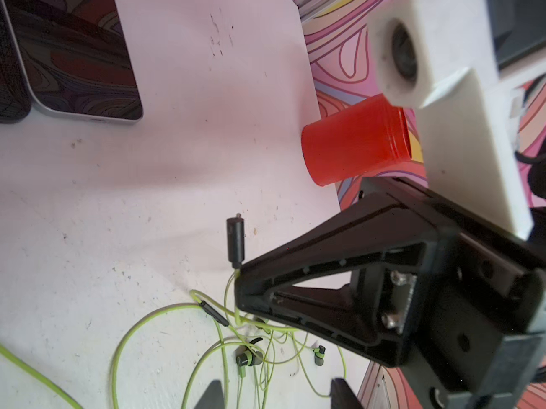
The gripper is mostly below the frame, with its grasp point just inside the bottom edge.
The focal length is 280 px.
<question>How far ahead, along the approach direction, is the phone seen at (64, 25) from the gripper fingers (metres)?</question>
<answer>0.152 metres.</answer>
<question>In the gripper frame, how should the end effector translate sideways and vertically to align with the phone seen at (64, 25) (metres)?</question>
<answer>0.134 metres to the left, 0.120 metres up.</answer>
